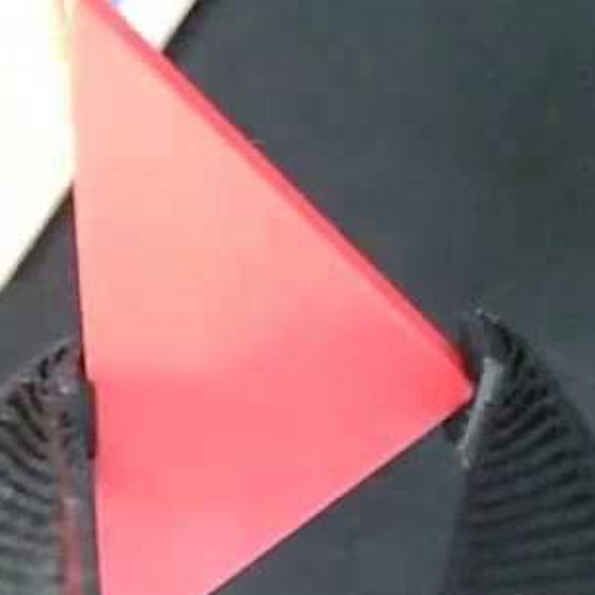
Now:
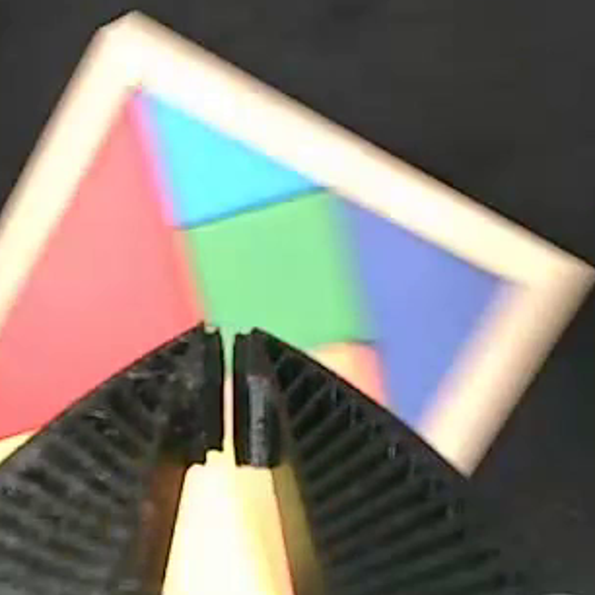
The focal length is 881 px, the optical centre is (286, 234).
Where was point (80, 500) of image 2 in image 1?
on the gripper
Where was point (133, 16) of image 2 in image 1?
out of view
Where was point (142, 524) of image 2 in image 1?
on the gripper
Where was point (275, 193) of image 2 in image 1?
out of view
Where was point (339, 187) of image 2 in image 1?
out of view
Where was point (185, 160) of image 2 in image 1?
out of view
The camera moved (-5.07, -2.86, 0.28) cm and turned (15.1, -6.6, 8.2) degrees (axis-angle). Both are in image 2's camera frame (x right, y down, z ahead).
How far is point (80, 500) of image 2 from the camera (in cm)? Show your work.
Match in image 1: it moves with the camera, so can't triangulate
Depth by eye ≈ 9.5 cm
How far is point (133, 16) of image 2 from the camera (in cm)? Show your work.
Match in image 1: out of view, so can't triangulate
Depth by eye ≈ 21.0 cm
